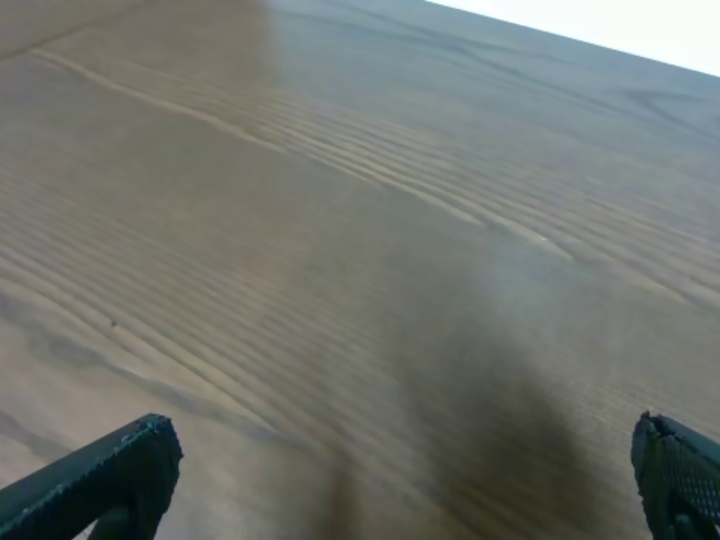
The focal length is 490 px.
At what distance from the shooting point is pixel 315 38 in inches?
20.04

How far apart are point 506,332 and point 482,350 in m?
0.019

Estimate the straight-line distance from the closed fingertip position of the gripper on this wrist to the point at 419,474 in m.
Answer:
0.133

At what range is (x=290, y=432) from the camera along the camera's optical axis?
0.748 feet

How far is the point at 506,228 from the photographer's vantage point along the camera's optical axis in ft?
1.048

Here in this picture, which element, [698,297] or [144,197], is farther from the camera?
[144,197]

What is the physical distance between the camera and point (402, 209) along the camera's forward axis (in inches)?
13.05

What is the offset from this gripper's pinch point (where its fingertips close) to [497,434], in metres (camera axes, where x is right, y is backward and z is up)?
(0.058, -0.131, -0.044)

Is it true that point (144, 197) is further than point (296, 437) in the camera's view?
Yes

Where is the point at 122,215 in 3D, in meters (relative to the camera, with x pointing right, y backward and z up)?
(-0.152, -0.326, 0.035)

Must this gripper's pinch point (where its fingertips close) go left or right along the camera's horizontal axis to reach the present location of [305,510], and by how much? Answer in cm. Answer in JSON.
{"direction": "left", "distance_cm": 3.0}

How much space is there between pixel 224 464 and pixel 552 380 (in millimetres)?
164

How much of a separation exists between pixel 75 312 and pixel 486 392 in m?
0.222

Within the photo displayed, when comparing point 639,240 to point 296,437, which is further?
point 639,240

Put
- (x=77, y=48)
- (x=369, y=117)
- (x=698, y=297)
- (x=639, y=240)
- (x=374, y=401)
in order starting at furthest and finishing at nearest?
(x=77, y=48), (x=369, y=117), (x=639, y=240), (x=698, y=297), (x=374, y=401)

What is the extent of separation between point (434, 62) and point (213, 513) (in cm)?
43.3

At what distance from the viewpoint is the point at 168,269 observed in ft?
0.969

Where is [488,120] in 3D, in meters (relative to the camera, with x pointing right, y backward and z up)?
(0.110, -0.409, 0.128)

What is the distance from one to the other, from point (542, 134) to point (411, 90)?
0.406 feet

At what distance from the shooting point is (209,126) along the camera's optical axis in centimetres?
39.6

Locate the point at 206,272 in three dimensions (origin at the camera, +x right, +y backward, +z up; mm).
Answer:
(-89, -294, -1)

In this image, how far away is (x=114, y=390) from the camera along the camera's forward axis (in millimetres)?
243

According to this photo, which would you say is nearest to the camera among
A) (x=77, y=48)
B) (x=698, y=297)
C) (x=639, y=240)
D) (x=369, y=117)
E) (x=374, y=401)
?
(x=374, y=401)

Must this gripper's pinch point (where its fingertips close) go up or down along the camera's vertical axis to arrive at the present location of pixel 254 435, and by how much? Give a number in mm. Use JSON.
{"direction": "down", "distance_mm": 42}

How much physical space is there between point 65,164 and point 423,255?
0.264m

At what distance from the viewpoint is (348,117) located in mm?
408

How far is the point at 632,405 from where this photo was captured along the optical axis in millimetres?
234
